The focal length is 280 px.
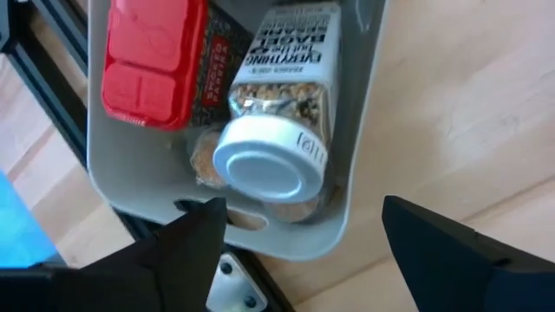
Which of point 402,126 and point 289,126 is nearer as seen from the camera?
point 289,126

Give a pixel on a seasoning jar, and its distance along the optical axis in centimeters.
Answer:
[282, 78], 11.3 centimeters

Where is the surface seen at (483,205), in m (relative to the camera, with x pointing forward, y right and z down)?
(0.178, 0.130, 0.030)

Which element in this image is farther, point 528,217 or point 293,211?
point 528,217

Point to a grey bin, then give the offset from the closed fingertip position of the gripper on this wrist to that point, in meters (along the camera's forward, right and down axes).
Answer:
(316, 237), offset (0.031, 0.008, 0.020)

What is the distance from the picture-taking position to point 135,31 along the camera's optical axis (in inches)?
5.01

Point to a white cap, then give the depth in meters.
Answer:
(266, 163), 0.106 meters

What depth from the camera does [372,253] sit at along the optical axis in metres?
0.202

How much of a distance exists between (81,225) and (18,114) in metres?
0.125

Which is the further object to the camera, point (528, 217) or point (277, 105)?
point (528, 217)

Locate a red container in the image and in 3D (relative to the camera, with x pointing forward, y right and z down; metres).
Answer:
(148, 56), at (0.127, -0.060, -0.047)

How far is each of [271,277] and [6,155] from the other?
11.80 inches

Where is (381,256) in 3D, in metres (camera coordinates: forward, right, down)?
(0.201, 0.073, 0.070)

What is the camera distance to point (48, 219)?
0.288 metres

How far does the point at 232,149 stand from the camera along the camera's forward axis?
106 millimetres

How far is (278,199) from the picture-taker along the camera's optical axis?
0.122 meters

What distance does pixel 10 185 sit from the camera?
295mm

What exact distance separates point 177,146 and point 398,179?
15.5 centimetres

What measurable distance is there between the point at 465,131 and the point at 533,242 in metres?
0.082

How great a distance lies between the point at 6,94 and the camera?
27.1 cm

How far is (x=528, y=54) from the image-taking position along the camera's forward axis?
15.9 centimetres
